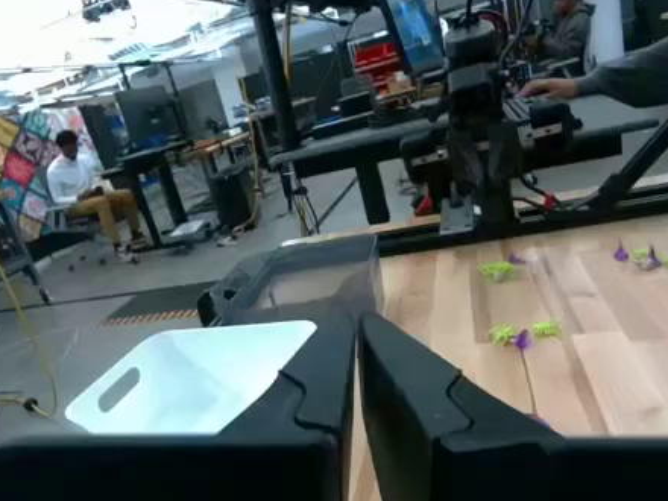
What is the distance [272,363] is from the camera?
1.535ft

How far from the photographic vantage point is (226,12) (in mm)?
4997

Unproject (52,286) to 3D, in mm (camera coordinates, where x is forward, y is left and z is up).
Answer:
(4541, 2687, -340)

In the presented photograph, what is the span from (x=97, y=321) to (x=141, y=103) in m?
2.003

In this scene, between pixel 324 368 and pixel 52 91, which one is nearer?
pixel 324 368

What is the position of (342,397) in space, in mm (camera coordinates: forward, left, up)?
(68, -1, -20)

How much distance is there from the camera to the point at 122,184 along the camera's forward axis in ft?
14.885

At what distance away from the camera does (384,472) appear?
0.083 m

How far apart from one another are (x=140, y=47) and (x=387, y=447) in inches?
230.22

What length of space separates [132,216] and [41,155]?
1.307m

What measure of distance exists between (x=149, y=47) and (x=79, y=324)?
317.3 cm

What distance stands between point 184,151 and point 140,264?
1141 mm

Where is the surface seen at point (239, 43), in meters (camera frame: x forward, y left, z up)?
(5.100, 1.003, 2.179)

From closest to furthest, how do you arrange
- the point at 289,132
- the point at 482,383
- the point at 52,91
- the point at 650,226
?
1. the point at 482,383
2. the point at 650,226
3. the point at 289,132
4. the point at 52,91

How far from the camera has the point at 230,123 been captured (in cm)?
526.9

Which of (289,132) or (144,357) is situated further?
(289,132)

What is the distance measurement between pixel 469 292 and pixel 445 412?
1.812ft

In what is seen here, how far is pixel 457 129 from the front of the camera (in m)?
0.575

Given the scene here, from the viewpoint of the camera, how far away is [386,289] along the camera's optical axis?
2.184 feet

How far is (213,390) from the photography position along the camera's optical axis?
0.498 meters

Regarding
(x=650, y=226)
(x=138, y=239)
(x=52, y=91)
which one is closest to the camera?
(x=650, y=226)

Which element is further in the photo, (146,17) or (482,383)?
(146,17)

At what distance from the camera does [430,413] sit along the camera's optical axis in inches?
2.53
